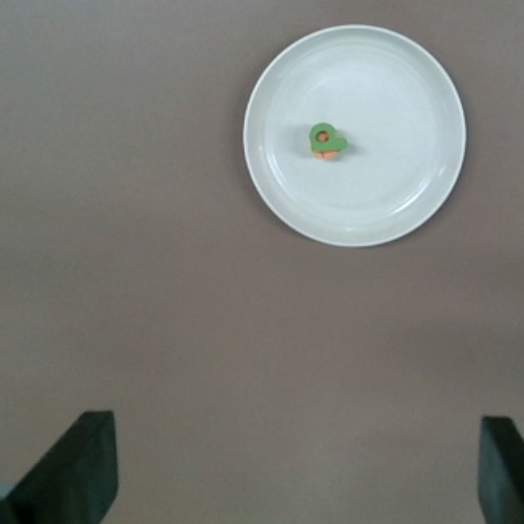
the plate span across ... 0.20 meters
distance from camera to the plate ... 0.56 meters
